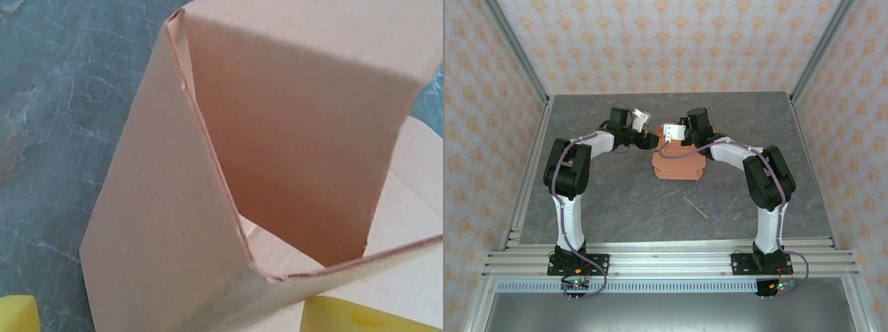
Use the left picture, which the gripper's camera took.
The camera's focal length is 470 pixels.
planar end effector move to the paper box at pixel (287, 96): 1.8 cm to the right, 4.8 cm up.
